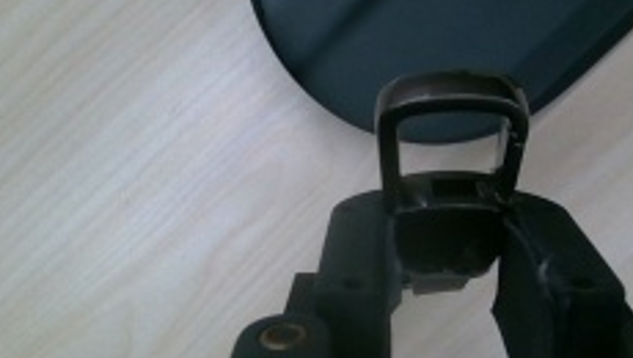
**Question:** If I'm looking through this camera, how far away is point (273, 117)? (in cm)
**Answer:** about 27.2 cm

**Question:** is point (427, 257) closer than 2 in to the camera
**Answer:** no

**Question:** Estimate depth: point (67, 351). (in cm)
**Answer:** about 28.6 cm

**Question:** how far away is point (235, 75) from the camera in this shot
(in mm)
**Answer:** about 271 mm

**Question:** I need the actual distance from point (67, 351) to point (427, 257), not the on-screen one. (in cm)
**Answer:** about 22.5 cm

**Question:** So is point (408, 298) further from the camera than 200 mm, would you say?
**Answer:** yes

